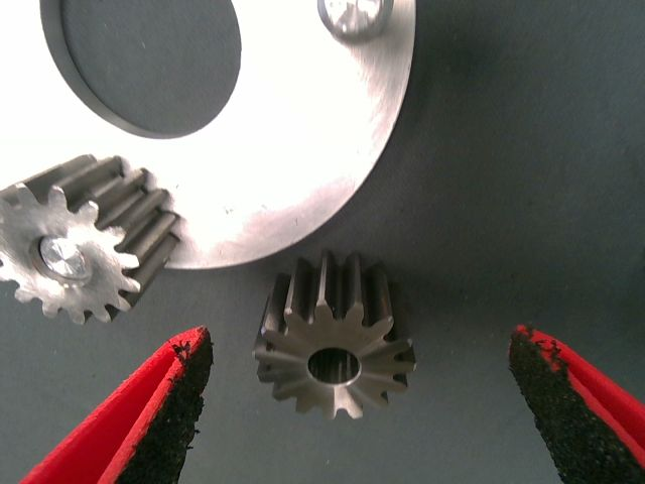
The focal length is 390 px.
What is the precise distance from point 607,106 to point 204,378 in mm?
132

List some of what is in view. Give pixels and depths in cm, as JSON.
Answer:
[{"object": "flared-tooth steel gear", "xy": [334, 348], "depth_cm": 12.7}, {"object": "brushed metal disc", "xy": [292, 162], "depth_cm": 11.2}]

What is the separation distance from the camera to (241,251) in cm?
12.6

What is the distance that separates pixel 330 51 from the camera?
9.8 cm

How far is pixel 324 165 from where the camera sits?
112 millimetres

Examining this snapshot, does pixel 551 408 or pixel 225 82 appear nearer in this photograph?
pixel 551 408

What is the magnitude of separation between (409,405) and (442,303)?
0.06 meters

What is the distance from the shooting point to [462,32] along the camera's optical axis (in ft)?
0.33

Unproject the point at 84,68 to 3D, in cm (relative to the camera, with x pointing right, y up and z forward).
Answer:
(-6.8, 4.7, 10.7)

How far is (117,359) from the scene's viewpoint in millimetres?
162

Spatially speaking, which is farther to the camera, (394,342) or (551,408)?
(394,342)

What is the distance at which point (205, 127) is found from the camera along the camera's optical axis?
108 millimetres

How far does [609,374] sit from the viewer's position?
0.16m

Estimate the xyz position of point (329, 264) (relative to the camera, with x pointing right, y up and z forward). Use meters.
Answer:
(0.000, -0.009, 0.128)

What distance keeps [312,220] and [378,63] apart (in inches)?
1.91

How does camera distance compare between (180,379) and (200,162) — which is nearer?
(180,379)

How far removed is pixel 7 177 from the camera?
0.379ft

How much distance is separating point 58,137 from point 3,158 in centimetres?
1.9
